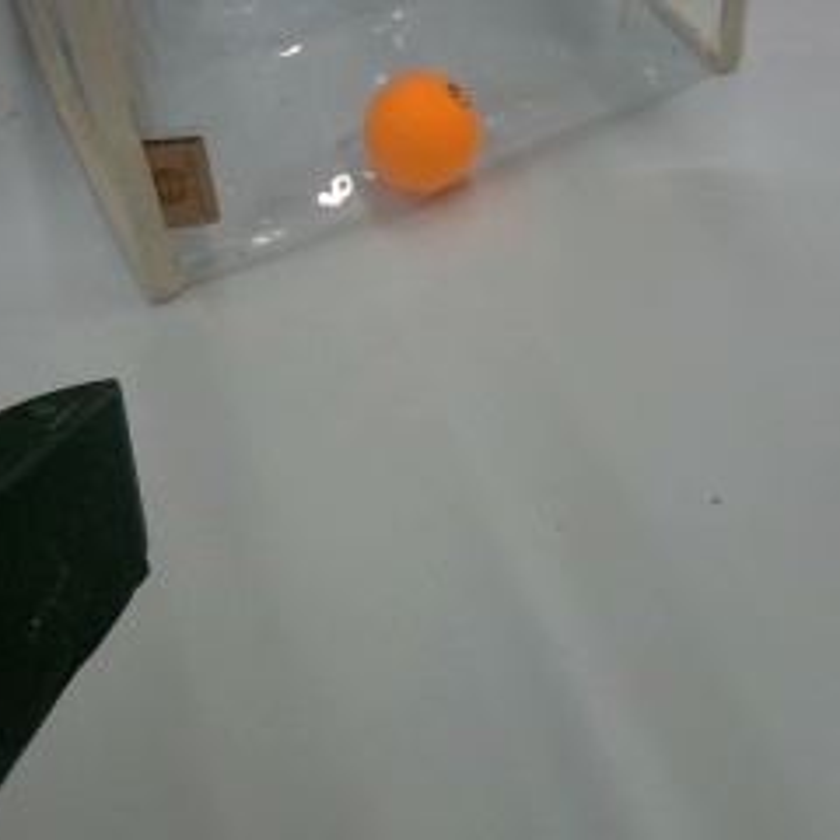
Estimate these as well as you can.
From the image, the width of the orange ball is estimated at 37 mm.
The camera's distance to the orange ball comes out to 252 mm.
